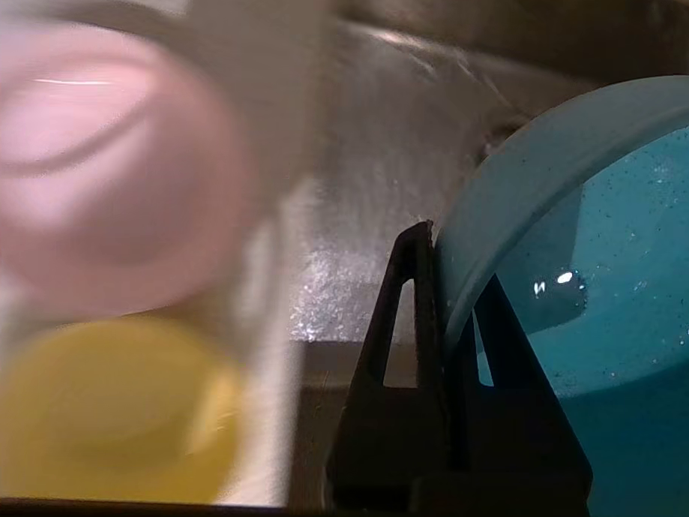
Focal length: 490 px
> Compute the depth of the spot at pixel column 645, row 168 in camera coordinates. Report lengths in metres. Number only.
0.13
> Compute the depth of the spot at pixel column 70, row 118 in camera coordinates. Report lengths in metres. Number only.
0.25
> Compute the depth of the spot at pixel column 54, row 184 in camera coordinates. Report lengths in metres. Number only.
0.25
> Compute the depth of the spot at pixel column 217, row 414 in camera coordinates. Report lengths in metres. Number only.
0.28
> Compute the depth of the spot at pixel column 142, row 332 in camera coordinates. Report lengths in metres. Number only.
0.27
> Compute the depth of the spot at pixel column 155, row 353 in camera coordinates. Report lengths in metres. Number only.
0.27
